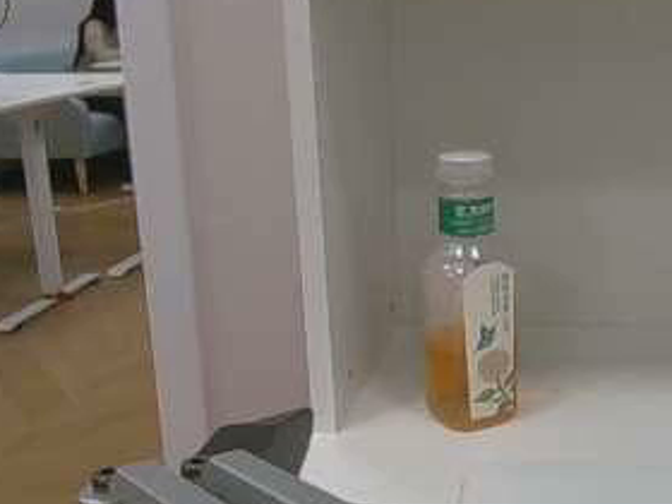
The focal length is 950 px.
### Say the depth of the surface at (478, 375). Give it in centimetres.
68.7 cm.

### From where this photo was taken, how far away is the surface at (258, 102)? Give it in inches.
36.3 in.

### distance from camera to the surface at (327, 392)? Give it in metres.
0.637 m.

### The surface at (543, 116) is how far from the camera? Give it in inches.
33.3 in.

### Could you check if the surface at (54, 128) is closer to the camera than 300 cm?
No.

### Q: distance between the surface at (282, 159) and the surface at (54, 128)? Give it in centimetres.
404.0 cm.

